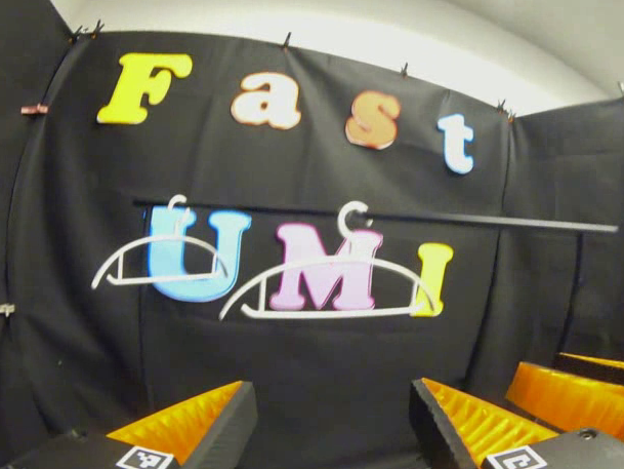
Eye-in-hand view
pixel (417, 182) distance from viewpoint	44.5 in
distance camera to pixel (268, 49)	40.8 in
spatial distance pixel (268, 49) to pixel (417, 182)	31.3 in
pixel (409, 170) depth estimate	44.4 in
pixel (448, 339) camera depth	45.4 in
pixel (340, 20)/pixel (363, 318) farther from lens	pixel (340, 20)
